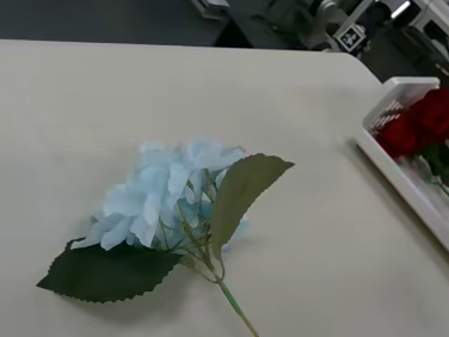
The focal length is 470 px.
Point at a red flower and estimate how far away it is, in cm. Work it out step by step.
Position in the image: (442, 115)
Edge pixels: (413, 104), (433, 144)
Apparent size = sqrt((433 - 413)^2 + (144 - 104)^2) = 45 px
Physical size ≈ 7.7 cm
Distance = focal length * physical size / apparent size = 470 * 7.7 / 45 = 80.4 cm
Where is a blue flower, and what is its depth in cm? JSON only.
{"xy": [155, 200], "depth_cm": 32.9}
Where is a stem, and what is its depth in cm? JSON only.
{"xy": [228, 295], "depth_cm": 41.5}
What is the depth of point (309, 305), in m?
0.477
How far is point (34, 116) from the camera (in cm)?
42.4
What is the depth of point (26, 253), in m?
0.337
